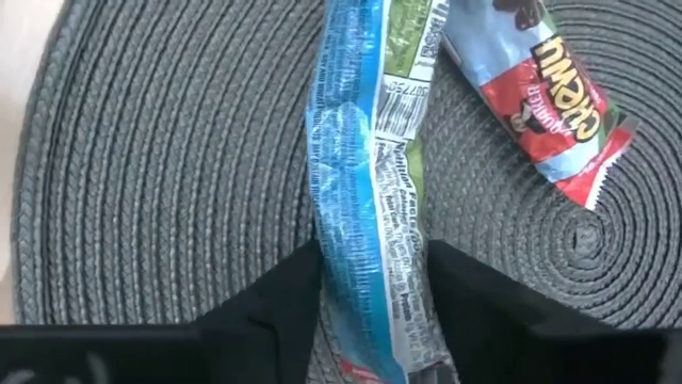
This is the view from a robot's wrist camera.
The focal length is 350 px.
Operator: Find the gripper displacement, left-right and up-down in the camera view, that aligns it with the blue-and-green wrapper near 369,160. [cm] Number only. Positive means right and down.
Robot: (-0.4, -3.2)
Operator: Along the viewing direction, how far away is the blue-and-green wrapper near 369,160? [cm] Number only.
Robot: 8.9
